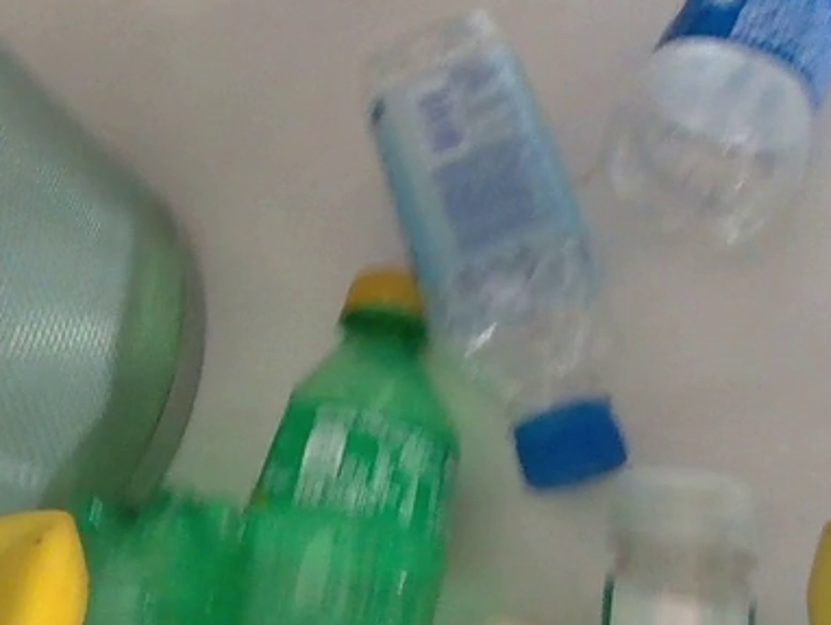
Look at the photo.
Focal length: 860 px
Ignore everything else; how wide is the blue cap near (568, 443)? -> 0.030 meters.
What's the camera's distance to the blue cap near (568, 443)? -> 0.245 meters.
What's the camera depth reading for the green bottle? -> 0.232 meters.
